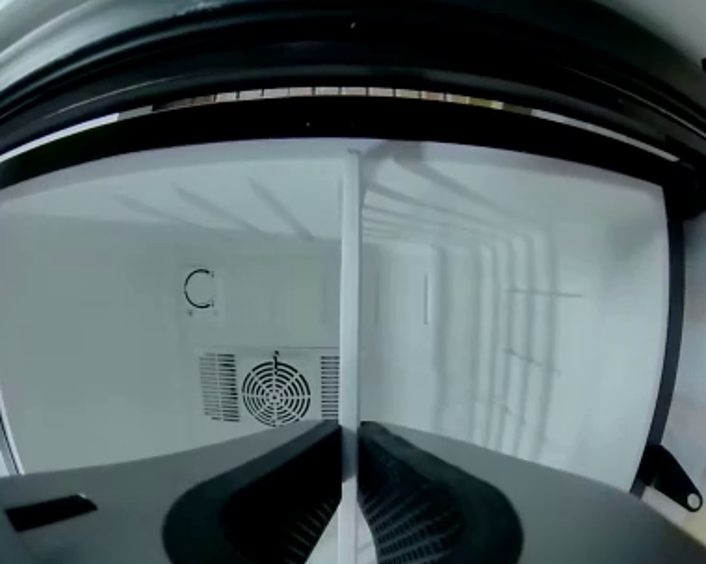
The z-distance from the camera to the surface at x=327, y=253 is 31.6 cm.
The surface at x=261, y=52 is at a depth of 6.4 cm.
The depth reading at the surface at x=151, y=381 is 31.3 cm.
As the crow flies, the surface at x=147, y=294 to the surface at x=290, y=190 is 28.9 cm.
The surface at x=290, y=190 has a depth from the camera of 14.5 cm.
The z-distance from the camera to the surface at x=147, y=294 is 31.1 cm.
